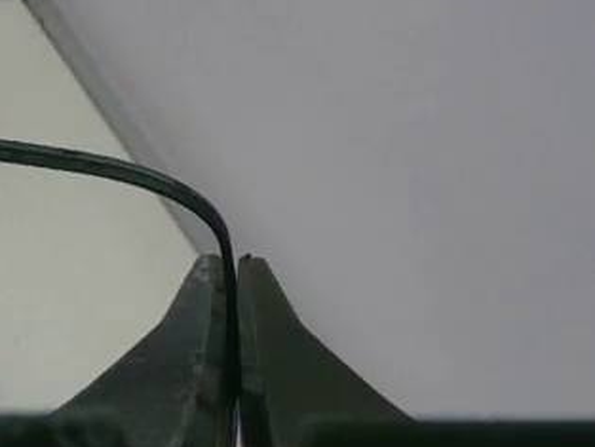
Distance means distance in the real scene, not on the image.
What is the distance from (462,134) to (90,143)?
0.386 m

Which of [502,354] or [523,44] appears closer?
[523,44]

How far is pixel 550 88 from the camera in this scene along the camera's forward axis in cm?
44.1

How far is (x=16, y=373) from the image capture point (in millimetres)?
602

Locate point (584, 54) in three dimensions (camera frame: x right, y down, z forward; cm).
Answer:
(14.5, -8.6, 42.2)

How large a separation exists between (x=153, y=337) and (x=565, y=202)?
39.2 centimetres

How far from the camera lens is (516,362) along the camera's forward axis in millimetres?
523

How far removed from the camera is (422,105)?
509 millimetres

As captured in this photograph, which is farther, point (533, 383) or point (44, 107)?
point (44, 107)

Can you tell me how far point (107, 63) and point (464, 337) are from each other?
449 millimetres

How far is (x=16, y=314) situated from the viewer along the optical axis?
0.627 meters

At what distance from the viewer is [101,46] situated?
79.3cm

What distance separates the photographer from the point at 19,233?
2.191 ft

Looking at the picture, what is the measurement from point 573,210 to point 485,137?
65 millimetres

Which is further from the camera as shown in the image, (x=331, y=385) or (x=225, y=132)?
(x=225, y=132)

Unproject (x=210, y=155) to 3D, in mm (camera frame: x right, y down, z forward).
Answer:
(-77, -60, 711)

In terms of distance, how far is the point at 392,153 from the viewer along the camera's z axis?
0.544 metres

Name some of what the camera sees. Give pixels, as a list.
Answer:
- thin black cable [6,153]
